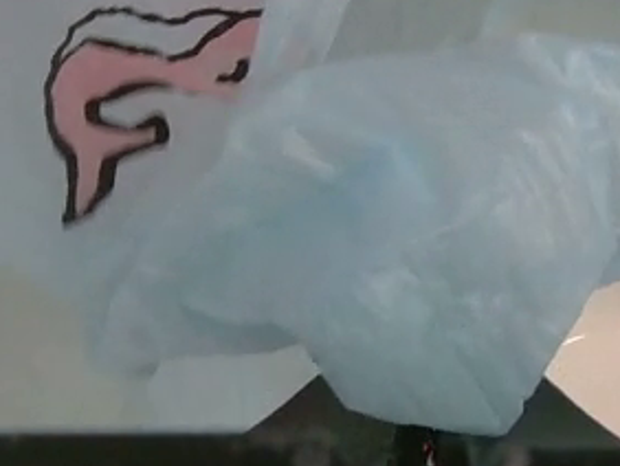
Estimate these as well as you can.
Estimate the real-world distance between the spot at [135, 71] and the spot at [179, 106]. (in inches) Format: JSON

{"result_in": 0.8}

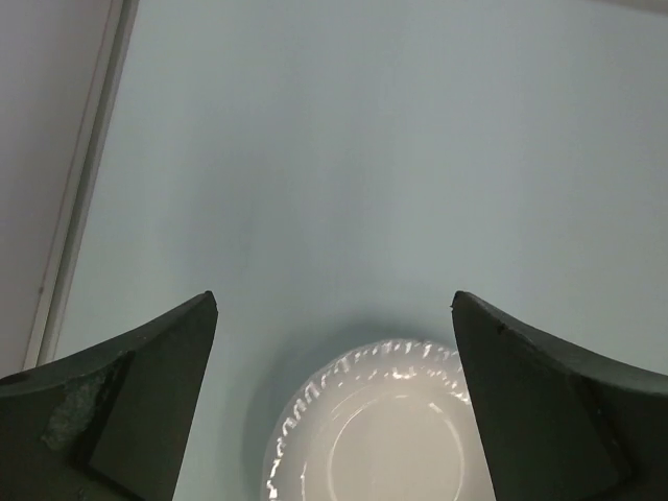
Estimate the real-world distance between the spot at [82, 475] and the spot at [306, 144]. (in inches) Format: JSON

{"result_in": 12.6}

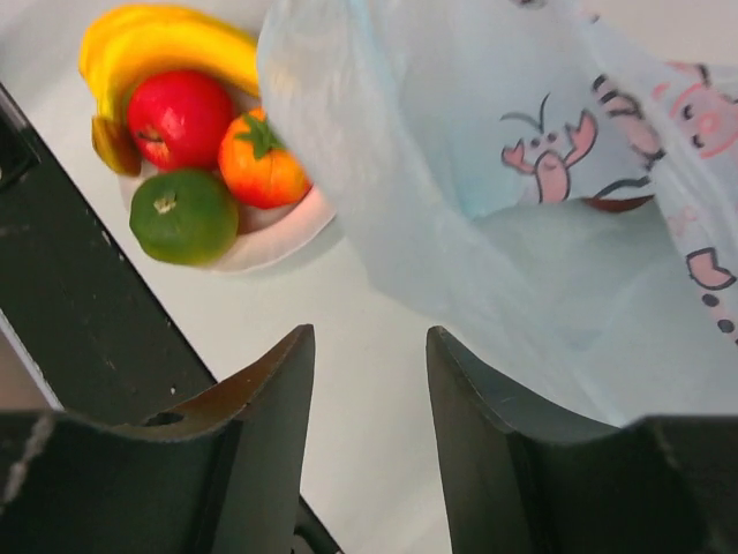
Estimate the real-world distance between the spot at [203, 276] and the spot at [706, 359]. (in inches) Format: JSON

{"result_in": 16.0}

